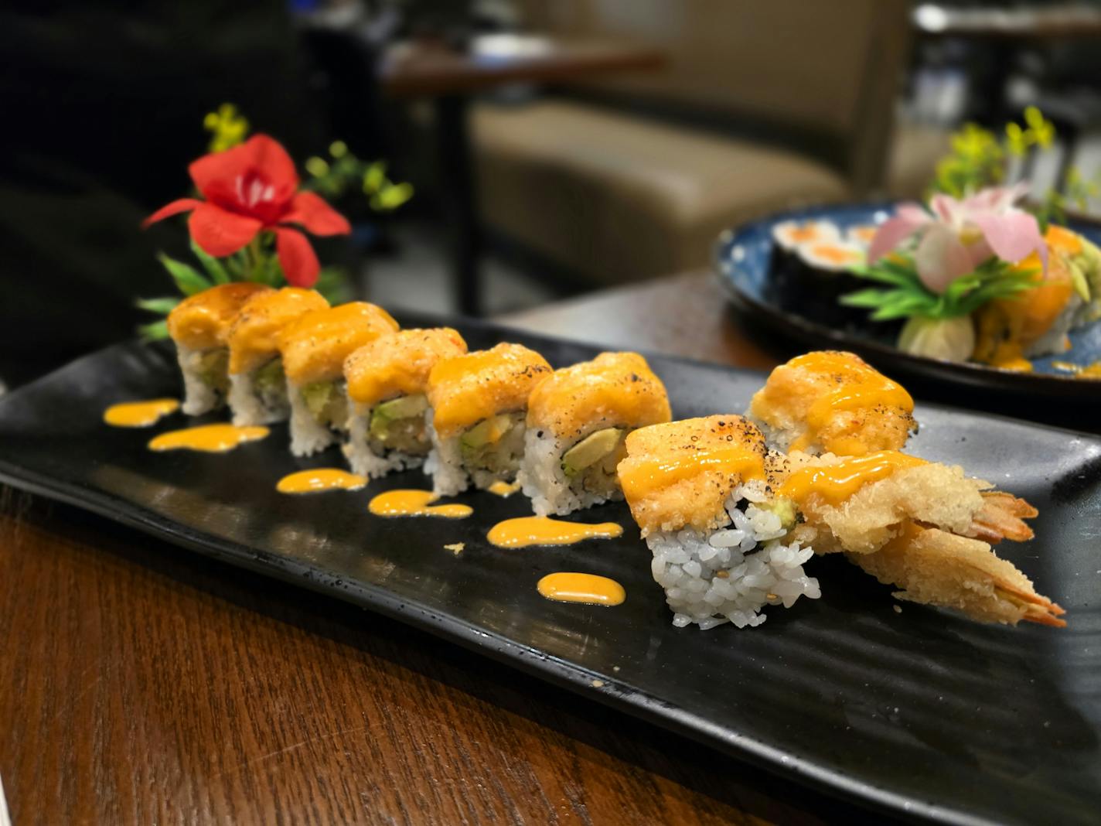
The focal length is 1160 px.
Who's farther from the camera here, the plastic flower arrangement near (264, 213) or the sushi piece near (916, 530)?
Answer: The plastic flower arrangement is deeper.
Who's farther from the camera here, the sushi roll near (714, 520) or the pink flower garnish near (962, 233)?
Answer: The pink flower garnish is deeper.
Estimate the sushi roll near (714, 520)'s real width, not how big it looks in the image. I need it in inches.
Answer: 1.3 in
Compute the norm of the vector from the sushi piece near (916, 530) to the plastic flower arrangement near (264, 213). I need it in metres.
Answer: That's roughly 0.248 m.
